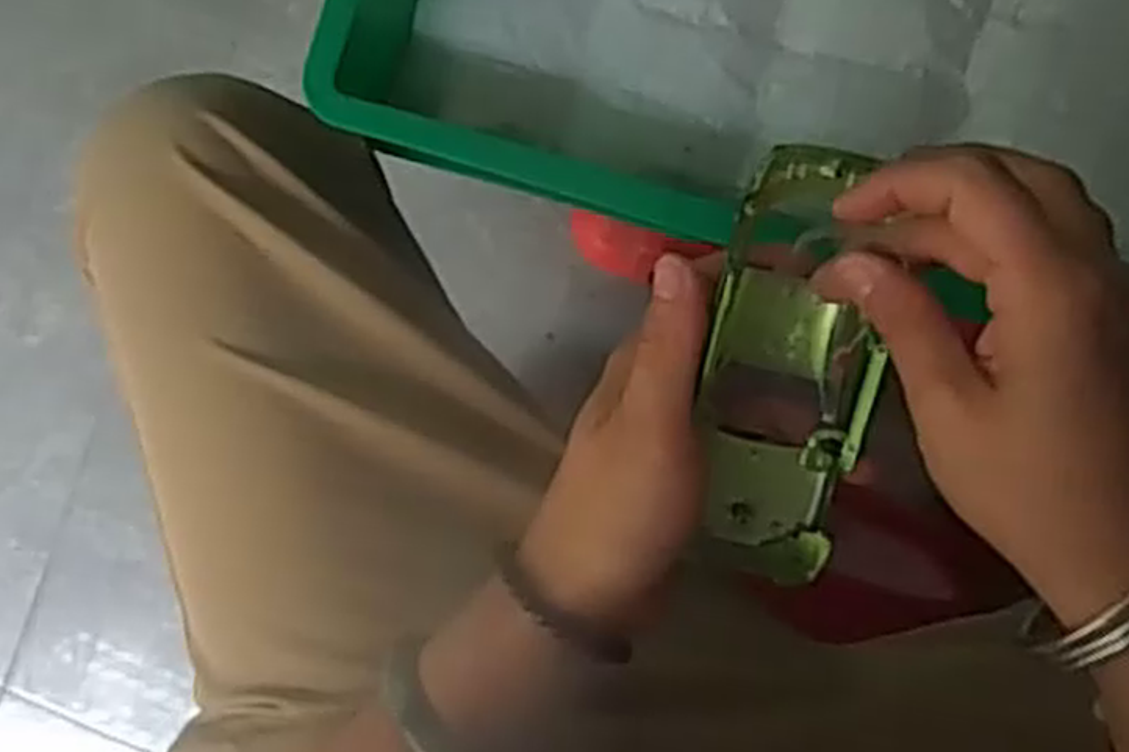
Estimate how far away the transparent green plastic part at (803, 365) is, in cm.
37.4
